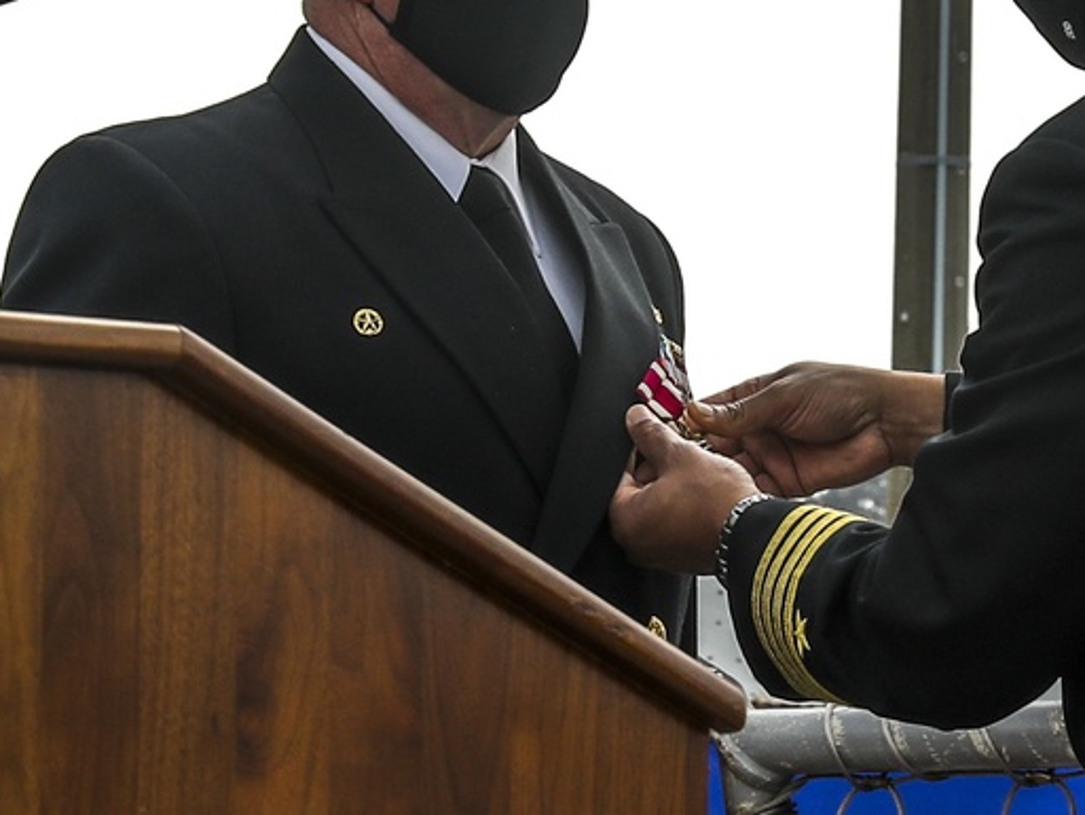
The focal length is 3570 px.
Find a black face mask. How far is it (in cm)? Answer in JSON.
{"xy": [495, 15], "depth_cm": 210.6}
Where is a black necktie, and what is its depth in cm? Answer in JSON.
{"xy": [512, 248], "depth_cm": 211.5}
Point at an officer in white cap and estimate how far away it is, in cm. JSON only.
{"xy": [409, 128], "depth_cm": 212.5}
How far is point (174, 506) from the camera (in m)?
1.437
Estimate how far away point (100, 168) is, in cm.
197.8
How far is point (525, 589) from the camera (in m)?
1.511
